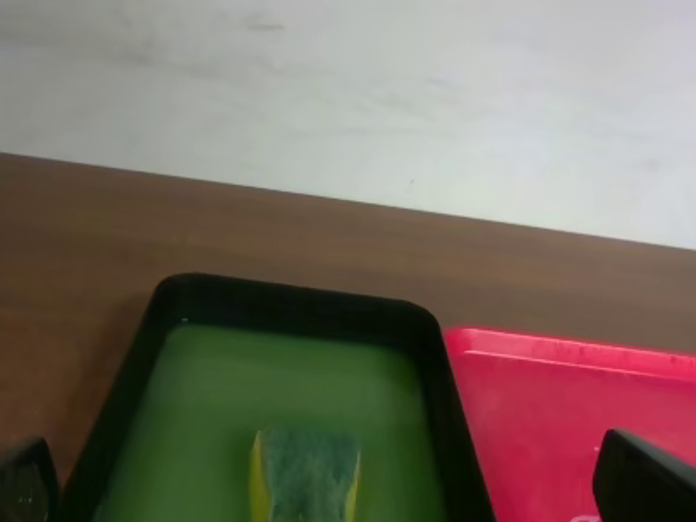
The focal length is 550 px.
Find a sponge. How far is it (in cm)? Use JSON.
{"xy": [303, 461], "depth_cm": 26.9}
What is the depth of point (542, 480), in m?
0.32
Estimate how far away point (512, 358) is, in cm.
41.6
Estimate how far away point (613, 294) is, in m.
0.54
